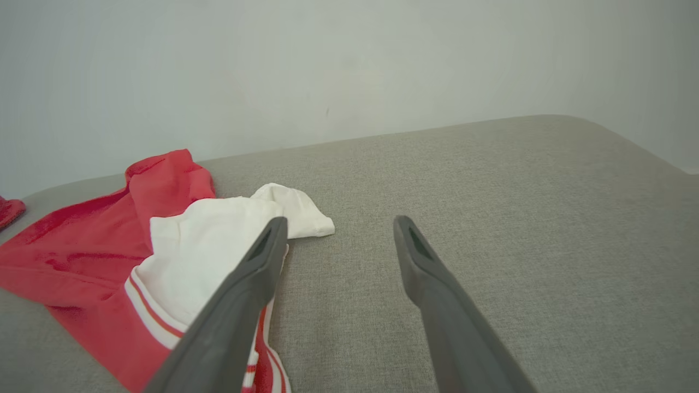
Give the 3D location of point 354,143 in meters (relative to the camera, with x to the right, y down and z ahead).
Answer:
(0.010, -0.078, 0.401)

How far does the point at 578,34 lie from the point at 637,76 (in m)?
0.18

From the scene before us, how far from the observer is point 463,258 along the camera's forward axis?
0.673ft

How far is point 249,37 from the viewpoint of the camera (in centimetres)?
46.6

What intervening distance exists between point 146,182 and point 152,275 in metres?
0.18

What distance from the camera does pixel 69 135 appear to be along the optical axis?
0.57 m

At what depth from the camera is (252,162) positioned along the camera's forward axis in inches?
15.25

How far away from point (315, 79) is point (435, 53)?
0.23m

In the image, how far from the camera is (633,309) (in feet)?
0.54

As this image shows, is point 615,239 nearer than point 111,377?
No

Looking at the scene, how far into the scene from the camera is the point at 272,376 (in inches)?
5.76

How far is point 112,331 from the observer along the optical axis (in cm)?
18.3

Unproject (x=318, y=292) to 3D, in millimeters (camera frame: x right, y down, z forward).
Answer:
(-22, 72, 198)

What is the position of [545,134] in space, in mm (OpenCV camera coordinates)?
(267, -83, 354)

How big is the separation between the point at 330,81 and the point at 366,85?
0.230ft

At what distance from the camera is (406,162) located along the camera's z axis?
0.32m

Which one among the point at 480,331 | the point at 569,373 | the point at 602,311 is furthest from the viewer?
the point at 602,311

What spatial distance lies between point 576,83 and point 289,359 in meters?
0.69

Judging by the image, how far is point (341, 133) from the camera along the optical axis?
1.879 ft

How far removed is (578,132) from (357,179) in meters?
0.31

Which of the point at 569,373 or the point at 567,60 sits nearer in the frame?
the point at 569,373

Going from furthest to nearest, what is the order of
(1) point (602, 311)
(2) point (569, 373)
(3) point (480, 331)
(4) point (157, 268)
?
1. (4) point (157, 268)
2. (1) point (602, 311)
3. (2) point (569, 373)
4. (3) point (480, 331)

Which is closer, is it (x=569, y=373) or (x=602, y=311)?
(x=569, y=373)
